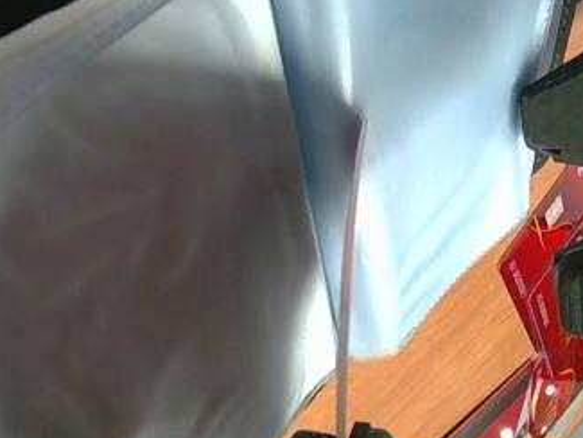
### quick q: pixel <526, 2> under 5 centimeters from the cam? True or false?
false

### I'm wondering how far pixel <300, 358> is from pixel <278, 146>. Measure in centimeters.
4.6

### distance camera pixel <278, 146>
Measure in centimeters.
10.1

